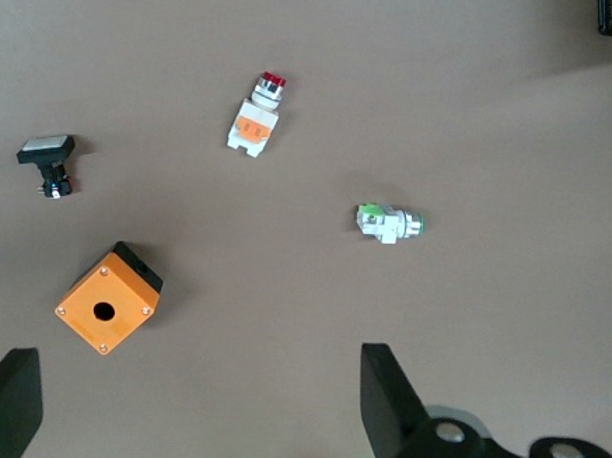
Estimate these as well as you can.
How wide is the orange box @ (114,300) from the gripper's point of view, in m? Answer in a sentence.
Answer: The orange box @ (114,300) is roughly 0.096 meters across.
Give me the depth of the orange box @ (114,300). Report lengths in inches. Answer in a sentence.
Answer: From the viewpoint of this photo, the orange box @ (114,300) is 21.4 inches away.
